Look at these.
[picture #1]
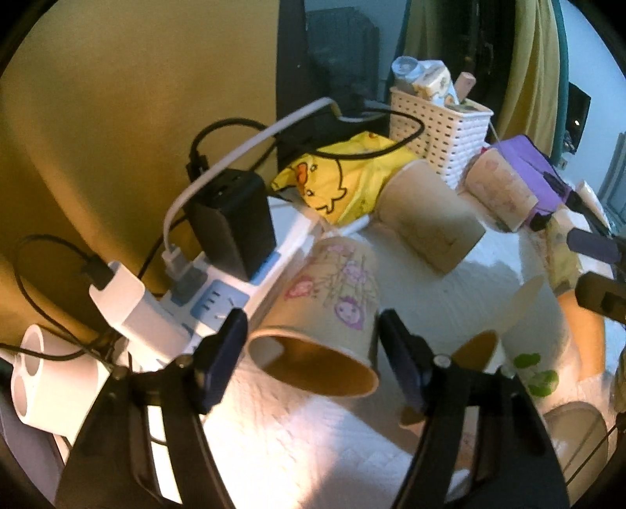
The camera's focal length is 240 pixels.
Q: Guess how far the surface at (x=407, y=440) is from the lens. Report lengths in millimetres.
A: That's 106 millimetres.
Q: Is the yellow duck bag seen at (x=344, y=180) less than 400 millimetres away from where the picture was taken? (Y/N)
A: Y
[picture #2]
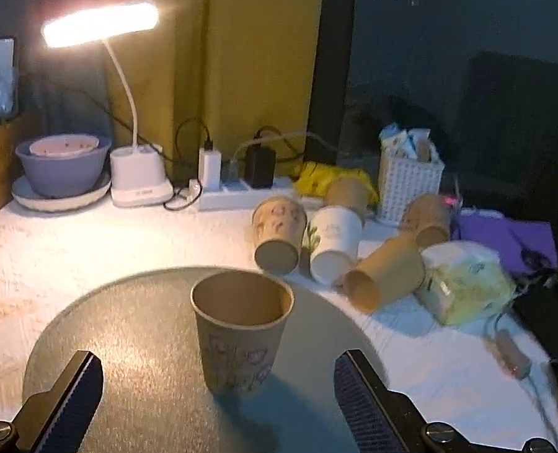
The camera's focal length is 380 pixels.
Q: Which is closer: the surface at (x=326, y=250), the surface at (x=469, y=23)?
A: The nearer one is the surface at (x=326, y=250).
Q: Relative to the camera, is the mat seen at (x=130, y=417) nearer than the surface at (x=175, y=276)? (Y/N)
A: Y
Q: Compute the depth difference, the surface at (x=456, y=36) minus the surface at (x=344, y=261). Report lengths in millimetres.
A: It's 251 millimetres deeper.
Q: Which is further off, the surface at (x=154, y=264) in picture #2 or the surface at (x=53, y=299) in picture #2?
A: The surface at (x=154, y=264) in picture #2 is deeper.
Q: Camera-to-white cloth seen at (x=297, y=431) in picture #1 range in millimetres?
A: Maybe 116 millimetres.
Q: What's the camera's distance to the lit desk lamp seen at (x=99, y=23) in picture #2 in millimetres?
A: Looks like 388 millimetres.
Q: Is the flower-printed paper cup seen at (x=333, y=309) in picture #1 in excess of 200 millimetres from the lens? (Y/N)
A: N
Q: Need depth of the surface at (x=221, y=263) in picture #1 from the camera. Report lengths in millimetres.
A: 152 millimetres, roughly.
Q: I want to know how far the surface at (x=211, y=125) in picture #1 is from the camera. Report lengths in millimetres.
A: Looks like 98 millimetres.
